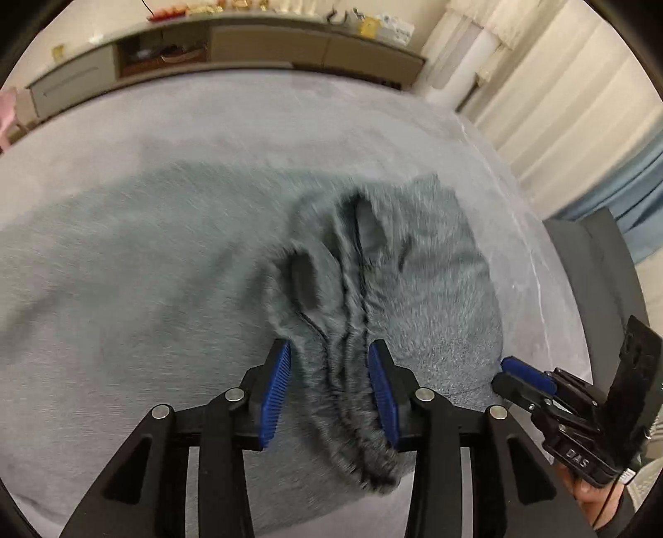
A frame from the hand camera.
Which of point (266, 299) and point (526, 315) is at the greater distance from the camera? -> Point (526, 315)
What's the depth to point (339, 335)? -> Approximately 142 millimetres
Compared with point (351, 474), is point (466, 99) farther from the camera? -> Yes
